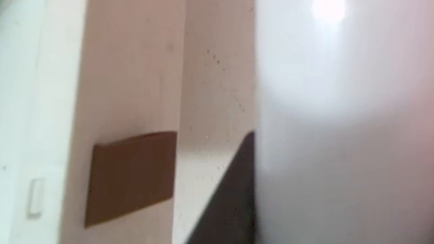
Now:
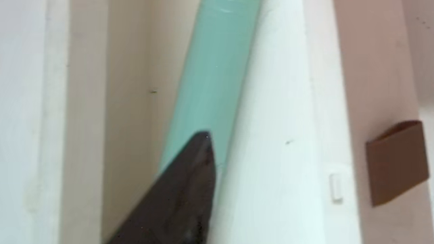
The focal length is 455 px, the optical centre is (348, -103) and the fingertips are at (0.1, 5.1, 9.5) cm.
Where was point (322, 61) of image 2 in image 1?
[60, 37]
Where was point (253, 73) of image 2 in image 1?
out of view
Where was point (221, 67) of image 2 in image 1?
out of view
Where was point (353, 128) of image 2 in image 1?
[79, 123]
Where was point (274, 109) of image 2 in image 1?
out of view
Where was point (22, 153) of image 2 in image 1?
out of view
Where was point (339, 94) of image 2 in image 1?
[69, 78]
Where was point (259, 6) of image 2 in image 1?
out of view
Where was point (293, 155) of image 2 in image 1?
out of view
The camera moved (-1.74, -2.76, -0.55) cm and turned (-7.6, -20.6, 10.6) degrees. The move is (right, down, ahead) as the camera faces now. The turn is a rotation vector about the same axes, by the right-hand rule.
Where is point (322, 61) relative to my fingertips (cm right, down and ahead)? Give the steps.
In image 1: (60, 37)
Lens distortion: small
With the camera's turn undone = (60, 37) rotated by (7.6, 20.6, -10.6) degrees = (278, -12)
Disparity in y = -12 − 61 = -73 px
Pixels from centre = -12 − (-103) = 91 px
Depth = (focal length × move down − pixels from centre × move ahead) ÷ disparity = (455 × (-2.76) − 91 × (-0.55)) ÷ (-73) = (-1255.8 − (-50.05)) ÷ (-73) = -1205.75 ÷ (-73) = 16.5 cm
Right of the camera ≈ -0.9 cm
Down from the camera ≈ 5.6 cm
From the fingertips = (right, down, depth) − fingertips = (-0.9, 5.6, 16.5) − (0.1, 5.1, 9.5) = (-1.0, 0.5, 7.0) cm
Is that point where the fingertips would close? no
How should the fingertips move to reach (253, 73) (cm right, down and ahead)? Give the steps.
In image 1: out of view, so can't triangulate
Depth ≈ 24.4 cm
Right of the camera ≈ -5.1 cm
Down from the camera ≈ 8.8 cm
From the fingertips = (right, down, depth) − fingertips = (-5.1, 8.8, 24.4) − (0.1, 5.1, 9.5) = (-5.2, 3.7, 14.9) cm
Is that point where the fingertips would close? no
